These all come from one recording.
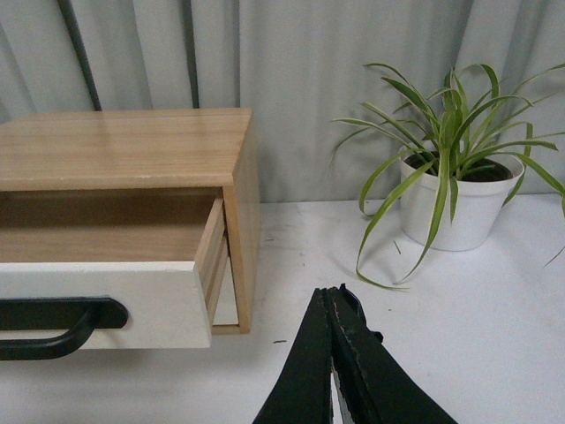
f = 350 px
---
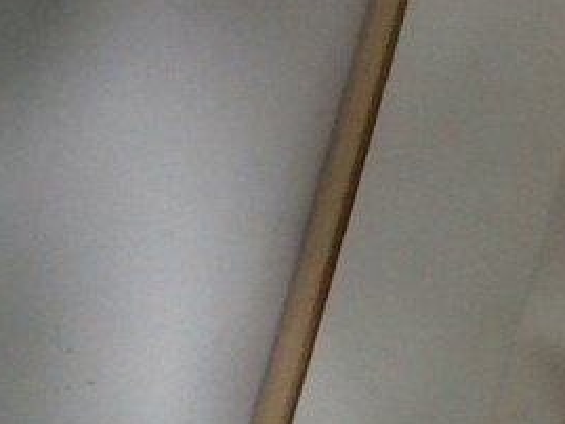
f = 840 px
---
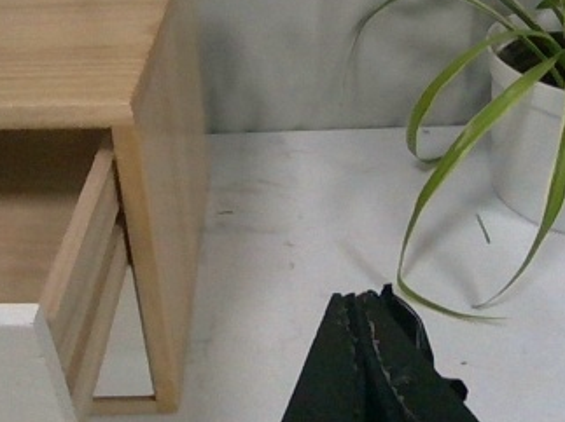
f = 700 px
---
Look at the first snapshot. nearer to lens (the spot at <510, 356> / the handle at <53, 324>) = the handle at <53, 324>
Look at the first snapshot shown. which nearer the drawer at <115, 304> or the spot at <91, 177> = the drawer at <115, 304>
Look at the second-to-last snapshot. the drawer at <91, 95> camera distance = 9 in
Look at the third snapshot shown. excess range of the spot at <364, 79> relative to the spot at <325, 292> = 6 in
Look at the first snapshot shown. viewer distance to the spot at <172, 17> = 20 in
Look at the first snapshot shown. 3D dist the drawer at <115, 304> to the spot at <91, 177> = 6 in
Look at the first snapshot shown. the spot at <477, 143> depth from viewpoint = 22 in
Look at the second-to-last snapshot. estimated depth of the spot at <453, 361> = 9 in
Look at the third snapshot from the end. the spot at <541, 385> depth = 14 in
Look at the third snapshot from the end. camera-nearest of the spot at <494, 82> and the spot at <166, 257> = the spot at <166, 257>
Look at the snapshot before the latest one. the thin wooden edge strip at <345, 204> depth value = 11 in
